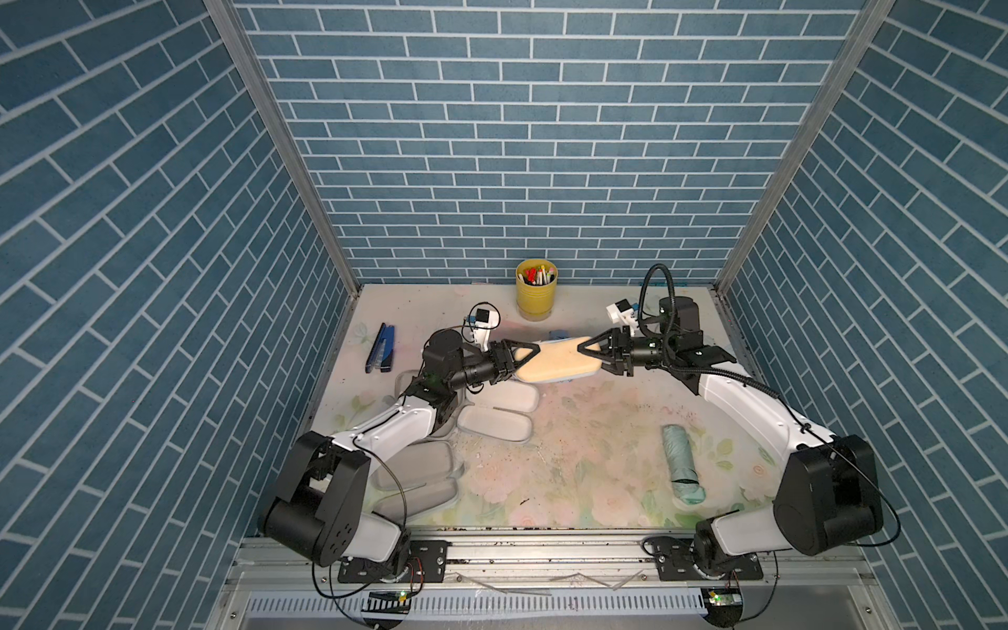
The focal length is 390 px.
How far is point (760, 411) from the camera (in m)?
0.514
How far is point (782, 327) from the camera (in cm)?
99.1
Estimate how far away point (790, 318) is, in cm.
96.1
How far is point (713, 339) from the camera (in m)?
1.118
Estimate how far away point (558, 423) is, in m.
0.941
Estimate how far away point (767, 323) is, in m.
1.054
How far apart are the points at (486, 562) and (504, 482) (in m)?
0.153
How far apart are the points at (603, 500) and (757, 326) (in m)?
0.675
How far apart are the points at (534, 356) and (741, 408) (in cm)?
36.3
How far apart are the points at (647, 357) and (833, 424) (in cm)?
48.1
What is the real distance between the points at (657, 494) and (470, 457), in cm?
42.2
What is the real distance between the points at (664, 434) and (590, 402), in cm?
18.5
